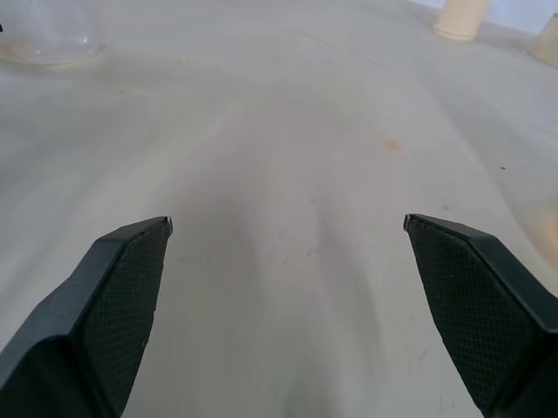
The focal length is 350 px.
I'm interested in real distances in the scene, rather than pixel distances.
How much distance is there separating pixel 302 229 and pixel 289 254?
1.9 cm

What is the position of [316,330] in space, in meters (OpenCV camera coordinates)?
(0.016, 0.049, 0.139)

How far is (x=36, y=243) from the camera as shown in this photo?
151mm

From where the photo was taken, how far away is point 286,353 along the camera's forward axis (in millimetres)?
130

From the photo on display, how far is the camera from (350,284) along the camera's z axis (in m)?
0.16

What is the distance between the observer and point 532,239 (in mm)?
194

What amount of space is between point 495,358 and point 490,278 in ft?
0.05

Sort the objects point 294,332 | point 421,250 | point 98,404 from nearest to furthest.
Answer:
point 98,404
point 421,250
point 294,332

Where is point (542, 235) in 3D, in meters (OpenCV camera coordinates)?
(0.155, 0.015, 0.197)

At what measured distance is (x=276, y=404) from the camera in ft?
0.38

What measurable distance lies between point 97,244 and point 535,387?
8.7 centimetres

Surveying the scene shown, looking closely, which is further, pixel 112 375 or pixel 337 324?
pixel 337 324

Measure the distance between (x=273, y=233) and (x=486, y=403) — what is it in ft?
0.40

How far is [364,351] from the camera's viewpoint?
13.3 centimetres

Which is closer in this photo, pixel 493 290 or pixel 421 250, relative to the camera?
pixel 493 290

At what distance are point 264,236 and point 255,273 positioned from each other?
0.02m

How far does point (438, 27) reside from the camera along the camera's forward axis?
19.71 inches

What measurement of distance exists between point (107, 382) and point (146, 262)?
2.7cm

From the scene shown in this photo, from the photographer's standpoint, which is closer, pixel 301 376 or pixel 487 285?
pixel 487 285

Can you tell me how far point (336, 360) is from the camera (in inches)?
5.12

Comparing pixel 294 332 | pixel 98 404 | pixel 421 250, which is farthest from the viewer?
pixel 294 332

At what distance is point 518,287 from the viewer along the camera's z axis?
6.2cm

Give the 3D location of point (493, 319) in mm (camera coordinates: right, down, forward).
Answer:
(42, 21, 65)
